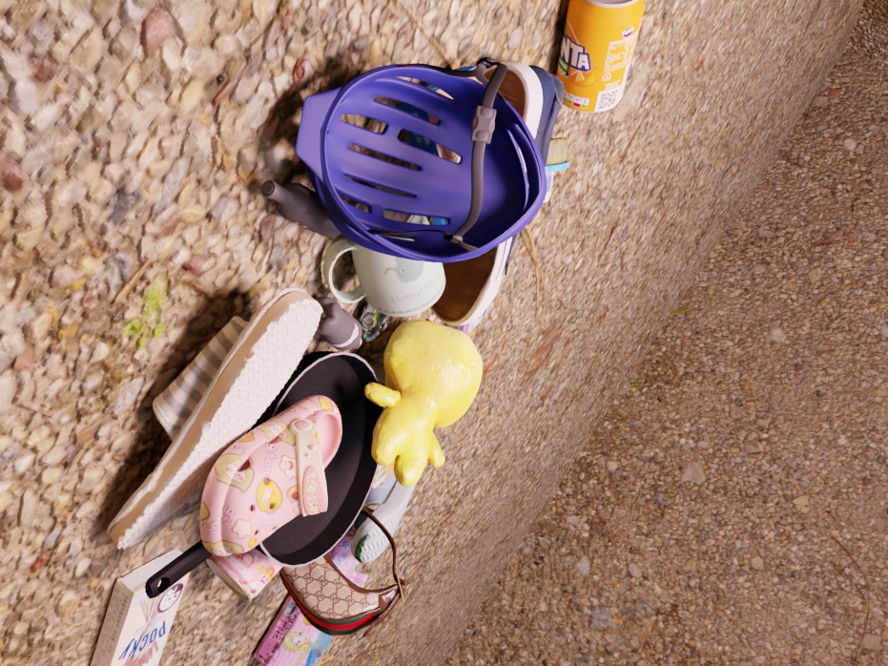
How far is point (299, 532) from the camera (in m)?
0.839
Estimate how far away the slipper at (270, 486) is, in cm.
77.5
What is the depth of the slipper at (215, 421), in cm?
73.2
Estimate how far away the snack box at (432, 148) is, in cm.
81.7
